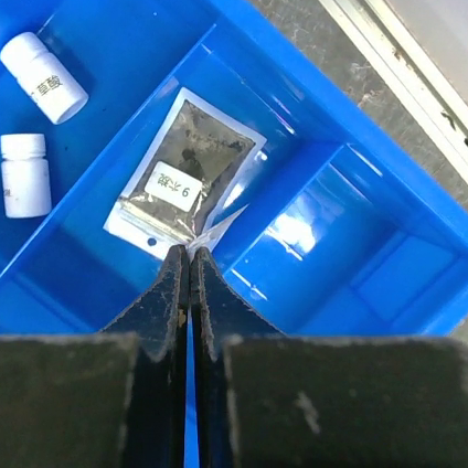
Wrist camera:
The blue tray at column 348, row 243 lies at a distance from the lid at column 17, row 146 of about 0.20 metres.
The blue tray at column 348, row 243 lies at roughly 0.27 metres from the camera.
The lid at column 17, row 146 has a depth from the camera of 0.23 metres.
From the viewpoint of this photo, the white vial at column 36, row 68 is 0.23 metres away.
